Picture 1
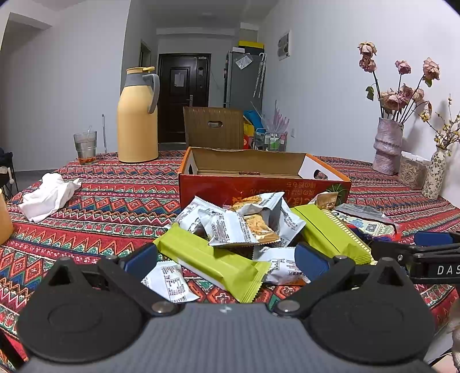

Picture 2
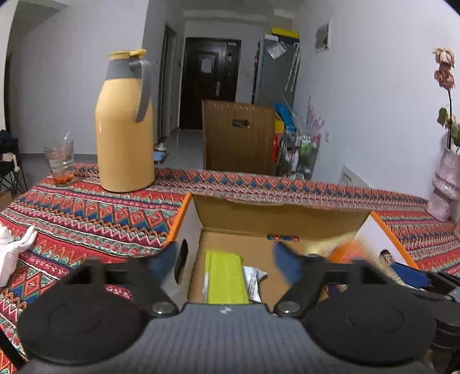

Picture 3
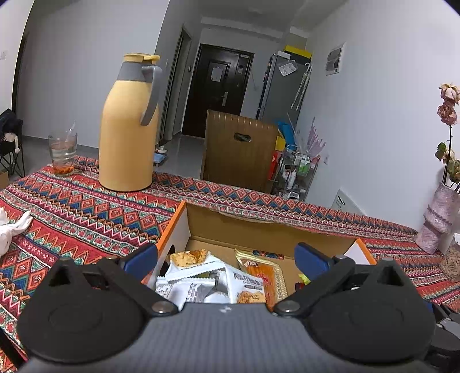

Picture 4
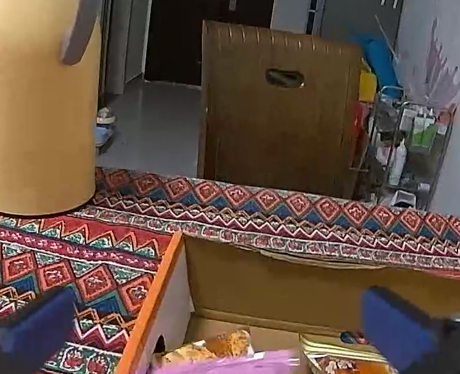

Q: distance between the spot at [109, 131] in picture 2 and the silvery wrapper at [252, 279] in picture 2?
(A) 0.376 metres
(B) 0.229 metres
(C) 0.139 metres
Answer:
(A) 0.376 metres
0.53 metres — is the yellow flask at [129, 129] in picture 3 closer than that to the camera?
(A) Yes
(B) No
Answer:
(A) Yes
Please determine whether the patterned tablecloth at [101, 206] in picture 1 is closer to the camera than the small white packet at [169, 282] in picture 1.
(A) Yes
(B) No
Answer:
(B) No
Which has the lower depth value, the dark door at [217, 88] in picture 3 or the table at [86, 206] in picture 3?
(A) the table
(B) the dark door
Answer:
(A) the table
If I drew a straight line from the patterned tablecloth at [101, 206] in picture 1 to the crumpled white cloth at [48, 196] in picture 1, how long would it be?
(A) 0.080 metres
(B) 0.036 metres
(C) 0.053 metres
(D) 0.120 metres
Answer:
(D) 0.120 metres
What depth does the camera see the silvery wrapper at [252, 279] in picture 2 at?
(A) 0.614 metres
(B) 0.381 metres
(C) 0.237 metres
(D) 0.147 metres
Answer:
(C) 0.237 metres
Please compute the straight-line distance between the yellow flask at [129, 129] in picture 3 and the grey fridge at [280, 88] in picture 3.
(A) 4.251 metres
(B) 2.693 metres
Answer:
(B) 2.693 metres
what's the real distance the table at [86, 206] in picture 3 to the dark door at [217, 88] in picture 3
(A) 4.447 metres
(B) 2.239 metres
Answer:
(A) 4.447 metres
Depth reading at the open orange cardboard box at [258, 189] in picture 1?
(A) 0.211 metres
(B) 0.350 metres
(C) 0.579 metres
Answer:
(B) 0.350 metres
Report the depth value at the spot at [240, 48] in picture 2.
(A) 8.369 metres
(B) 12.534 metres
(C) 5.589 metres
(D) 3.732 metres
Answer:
(D) 3.732 metres
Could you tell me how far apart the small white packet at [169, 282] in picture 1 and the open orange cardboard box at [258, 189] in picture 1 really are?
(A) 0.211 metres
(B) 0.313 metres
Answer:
(A) 0.211 metres
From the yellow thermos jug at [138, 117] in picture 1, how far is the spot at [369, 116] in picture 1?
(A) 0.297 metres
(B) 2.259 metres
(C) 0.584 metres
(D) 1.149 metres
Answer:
(D) 1.149 metres
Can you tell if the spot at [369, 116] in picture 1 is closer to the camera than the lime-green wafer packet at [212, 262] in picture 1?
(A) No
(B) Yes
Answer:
(A) No
